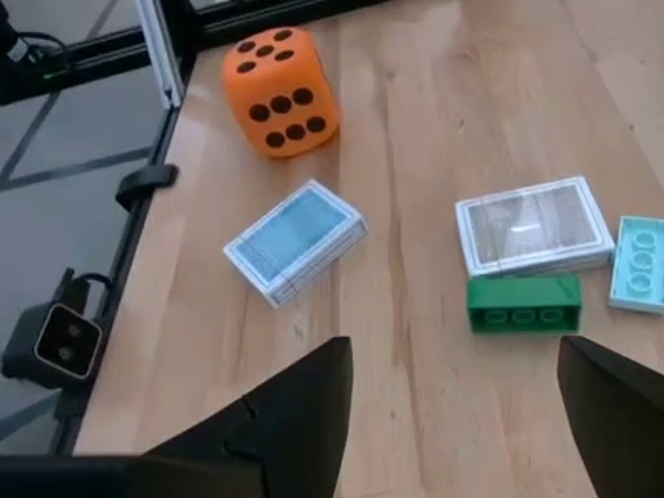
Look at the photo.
- fingers to the green brick forward along the gripper's pointing direction: 16 cm.
- the green brick left/right of gripper: Right.
